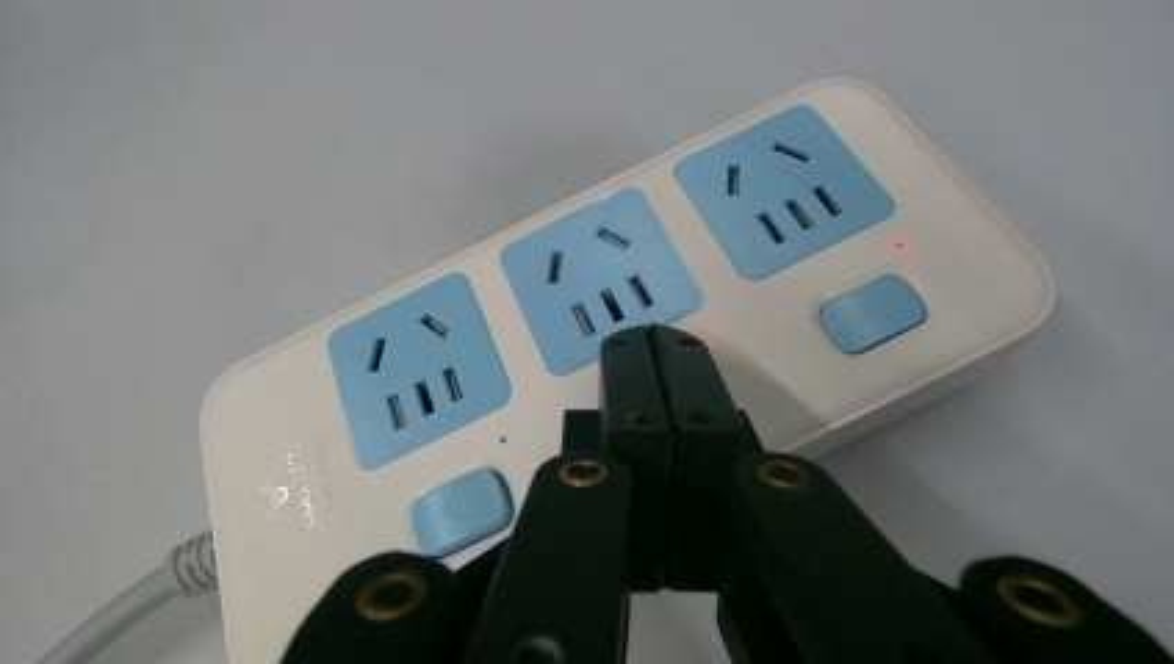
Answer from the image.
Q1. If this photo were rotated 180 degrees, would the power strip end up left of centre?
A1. yes

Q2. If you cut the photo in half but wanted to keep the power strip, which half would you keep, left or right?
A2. right

